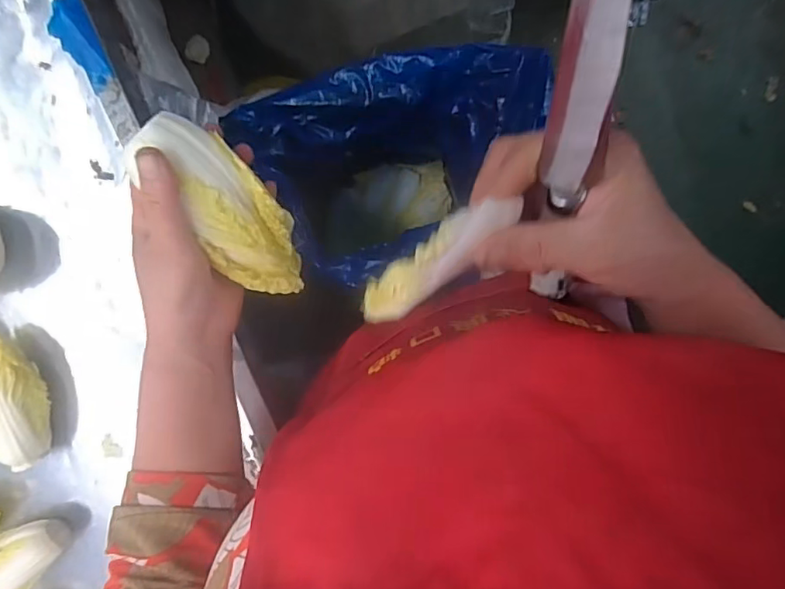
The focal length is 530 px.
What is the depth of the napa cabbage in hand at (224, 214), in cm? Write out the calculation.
Edge pixels: (142, 127), (302, 289)
True span ≈ 14.6 cm
Span in pixels = √((302 - 142)² + (289 - 127)²) = 228 px
Distance = focal length · true span / span in pixels = 530 · 14.6 / 228 = 33.9 cm
